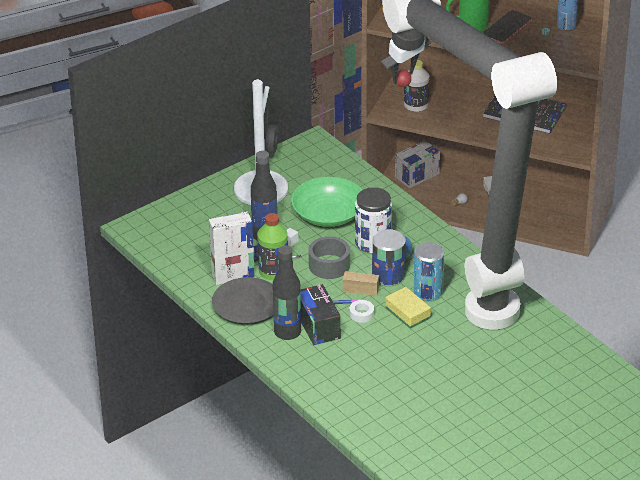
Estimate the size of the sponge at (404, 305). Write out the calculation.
Real span ≈ 9.5 cm
Edge pixels: (391, 294), (423, 320)
Apparent span = sqrt((423 - 391)^2 + (320 - 294)^2) = 41 px
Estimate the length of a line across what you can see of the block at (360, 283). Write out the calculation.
Real span ≈ 7.9 cm
Edge pixels: (343, 281), (378, 285)
Apparent span = sqrt((378 - 343)^2 + (285 - 281)^2) = 35 px
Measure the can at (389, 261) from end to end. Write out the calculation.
Real span ≈ 12.7 cm
Edge pixels: (389, 229), (389, 285)
Apparent span = 285 - 229 = 56 px
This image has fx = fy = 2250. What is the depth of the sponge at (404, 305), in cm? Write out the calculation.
Depth = focal length * real span / apparent span = 2250 * 9.5 / 41 = 521.3 cm
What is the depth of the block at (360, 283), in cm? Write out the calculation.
Depth = focal length * real span / apparent span = 2250 * 7.9 / 35 = 507.9 cm
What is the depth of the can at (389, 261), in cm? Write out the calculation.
Depth = focal length * real span / apparent span = 2250 * 12.7 / 56 = 510.3 cm
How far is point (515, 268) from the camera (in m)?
4.872
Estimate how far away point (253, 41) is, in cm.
530.1
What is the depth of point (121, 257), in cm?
539.7
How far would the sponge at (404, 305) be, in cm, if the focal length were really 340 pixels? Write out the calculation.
Depth = focal length * real span / apparent span = 340 * 9.5 / 41 = 78.8 cm
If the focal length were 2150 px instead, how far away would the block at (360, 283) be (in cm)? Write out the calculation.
Depth = focal length * real span / apparent span = 2150 * 7.9 / 35 = 485.3 cm
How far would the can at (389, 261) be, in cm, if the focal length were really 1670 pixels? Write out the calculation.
Depth = focal length * real span / apparent span = 1670 * 12.7 / 56 = 378.7 cm
